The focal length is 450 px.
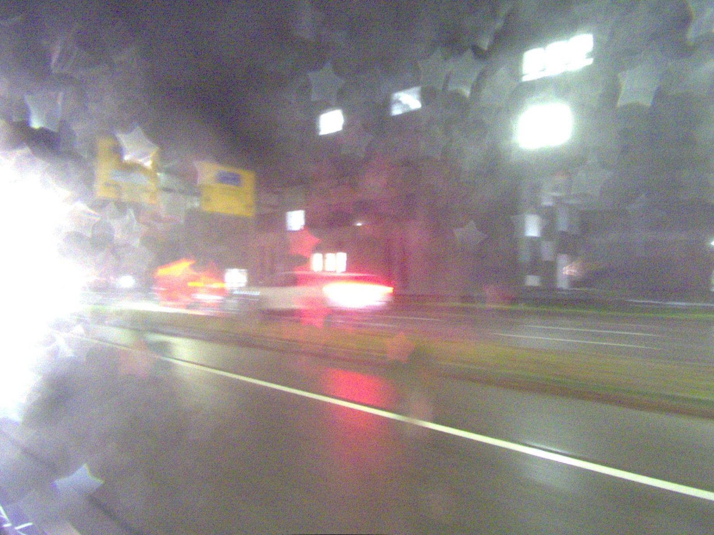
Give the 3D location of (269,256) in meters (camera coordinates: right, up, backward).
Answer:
(-8.24, 1.00, -41.57)

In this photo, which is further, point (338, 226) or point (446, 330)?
point (338, 226)

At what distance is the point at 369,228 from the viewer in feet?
113

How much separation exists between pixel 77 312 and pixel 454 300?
19.2 meters

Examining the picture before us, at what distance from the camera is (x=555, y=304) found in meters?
22.7

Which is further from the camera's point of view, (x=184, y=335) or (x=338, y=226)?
(x=338, y=226)

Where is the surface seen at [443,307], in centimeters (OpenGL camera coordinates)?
(418, -188, -2176)

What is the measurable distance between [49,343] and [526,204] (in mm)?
26308

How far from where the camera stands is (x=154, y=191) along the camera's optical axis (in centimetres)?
2350

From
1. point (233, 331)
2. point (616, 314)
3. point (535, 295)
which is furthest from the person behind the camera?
point (535, 295)

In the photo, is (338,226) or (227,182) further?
(338,226)

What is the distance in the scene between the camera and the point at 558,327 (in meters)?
13.1

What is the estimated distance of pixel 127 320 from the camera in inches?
486

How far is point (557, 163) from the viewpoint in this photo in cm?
2643

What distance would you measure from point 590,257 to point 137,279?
5227 centimetres

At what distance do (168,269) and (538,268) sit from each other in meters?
42.1

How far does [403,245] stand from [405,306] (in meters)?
21.1

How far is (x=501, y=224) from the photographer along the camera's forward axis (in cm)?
2840

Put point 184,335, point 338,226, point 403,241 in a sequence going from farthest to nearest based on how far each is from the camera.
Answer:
point 338,226
point 403,241
point 184,335

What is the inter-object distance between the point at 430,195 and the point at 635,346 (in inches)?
928

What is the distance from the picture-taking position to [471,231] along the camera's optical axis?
2957 centimetres

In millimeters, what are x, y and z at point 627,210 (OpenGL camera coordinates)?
(23748, 4888, -40110)

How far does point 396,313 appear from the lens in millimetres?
11126
